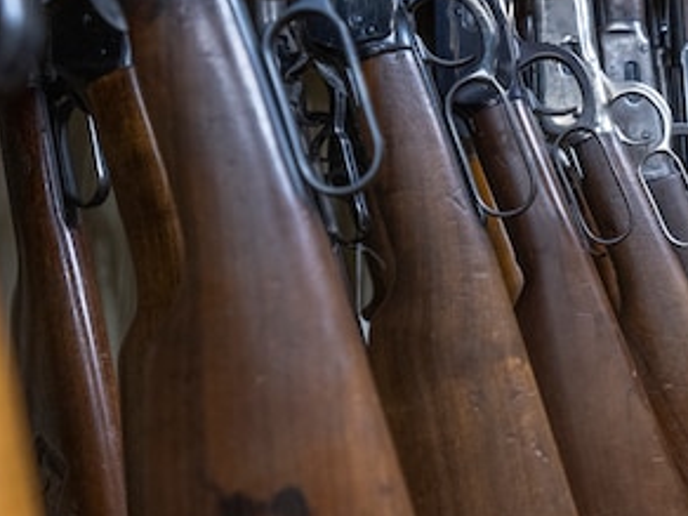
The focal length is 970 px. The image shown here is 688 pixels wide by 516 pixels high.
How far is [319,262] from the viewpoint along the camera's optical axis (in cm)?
39

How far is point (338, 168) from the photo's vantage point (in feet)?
1.93

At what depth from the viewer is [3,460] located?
0.93 feet

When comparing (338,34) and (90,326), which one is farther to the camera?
(90,326)

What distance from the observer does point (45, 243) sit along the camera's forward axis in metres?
0.67

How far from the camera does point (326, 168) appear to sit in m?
0.66

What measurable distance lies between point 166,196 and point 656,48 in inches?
27.3

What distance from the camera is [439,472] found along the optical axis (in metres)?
0.49

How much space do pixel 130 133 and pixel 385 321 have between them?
0.53 ft

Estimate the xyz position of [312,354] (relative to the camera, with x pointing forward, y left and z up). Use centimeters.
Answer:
(38, 1, -4)

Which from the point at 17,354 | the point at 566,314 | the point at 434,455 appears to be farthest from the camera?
the point at 17,354

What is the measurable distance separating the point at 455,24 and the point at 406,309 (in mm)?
205

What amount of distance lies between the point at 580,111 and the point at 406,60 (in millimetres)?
220

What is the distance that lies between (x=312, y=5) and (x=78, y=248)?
299mm

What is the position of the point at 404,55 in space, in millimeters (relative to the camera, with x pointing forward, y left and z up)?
(542, -35, 113)

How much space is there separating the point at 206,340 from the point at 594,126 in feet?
1.40

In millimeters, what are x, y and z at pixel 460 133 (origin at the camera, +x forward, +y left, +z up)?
(621, -76, 80)

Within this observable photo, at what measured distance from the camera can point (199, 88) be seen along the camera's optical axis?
0.41m

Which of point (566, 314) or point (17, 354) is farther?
point (17, 354)

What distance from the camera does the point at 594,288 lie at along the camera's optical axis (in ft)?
1.91

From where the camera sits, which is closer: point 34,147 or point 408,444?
point 408,444

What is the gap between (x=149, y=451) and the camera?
1.30 feet

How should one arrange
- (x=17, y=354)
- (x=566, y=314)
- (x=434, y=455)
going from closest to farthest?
1. (x=434, y=455)
2. (x=566, y=314)
3. (x=17, y=354)
